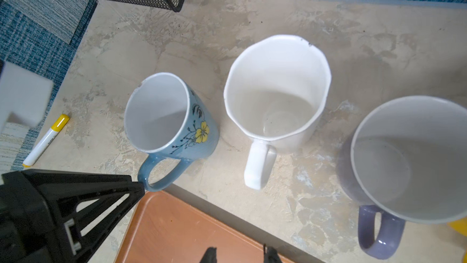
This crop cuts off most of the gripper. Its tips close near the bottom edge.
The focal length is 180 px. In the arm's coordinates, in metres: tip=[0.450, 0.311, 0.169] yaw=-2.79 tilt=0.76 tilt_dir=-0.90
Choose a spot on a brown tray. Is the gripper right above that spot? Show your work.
Brown tray: at (171, 233)
Where the gripper would land: (271, 227)
Gap right in the picture ≈ -0.148 m
Gap up in the picture ≈ -0.012 m
Picture right, in the arm's axes = (cos(yaw), sin(yaw)) = (cos(-2.79), sin(-2.79)) = (-0.939, -0.344)
Picture up, in the arm's axes = (-sin(yaw), cos(yaw)) = (0.344, -0.939)
Move = gap right × picture right + gap up × picture up = -0.148 × (-0.939, -0.344) + (-0.012) × (0.344, -0.939) = (0.135, 0.062) m
Target = tip + move = (0.450, 0.311) + (0.135, 0.062) = (0.585, 0.373) m
Distance to move = √(0.135² + 0.062²) = 0.149 m
Lined up (within 0.02 m)? 0.149 ≥ 0.02, so no
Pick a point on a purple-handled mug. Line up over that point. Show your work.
Purple-handled mug: at (417, 168)
Where the gripper would land: (271, 227)
Gap right in the picture ≈ 0.156 m
Gap up in the picture ≈ 0.059 m
Picture right, in the arm's axes = (cos(yaw), sin(yaw)) = (cos(-2.79), sin(-2.79)) = (-0.939, -0.344)
Picture up, in the arm's axes = (-sin(yaw), cos(yaw)) = (0.344, -0.939)
Move = gap right × picture right + gap up × picture up = 0.156 × (-0.939, -0.344) + 0.059 × (0.344, -0.939) = (-0.126, -0.109) m
Target = tip + move = (0.450, 0.311) + (-0.126, -0.109) = (0.324, 0.202) m
Distance to move = √((-0.126)² + (-0.109)²) = 0.167 m
Lined up before the move (within 0.02 m)? 0.167 ≥ 0.02, so no
